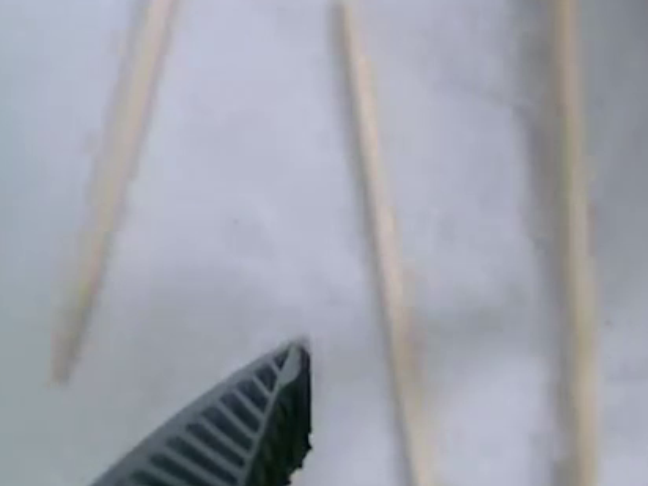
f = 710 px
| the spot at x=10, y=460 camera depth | 19.7 centimeters |
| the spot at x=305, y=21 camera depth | 15.9 centimeters |
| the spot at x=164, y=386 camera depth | 18.3 centimeters |
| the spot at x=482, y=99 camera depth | 15.4 centimeters |
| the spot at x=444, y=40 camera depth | 15.3 centimeters |
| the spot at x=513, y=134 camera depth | 15.4 centimeters |
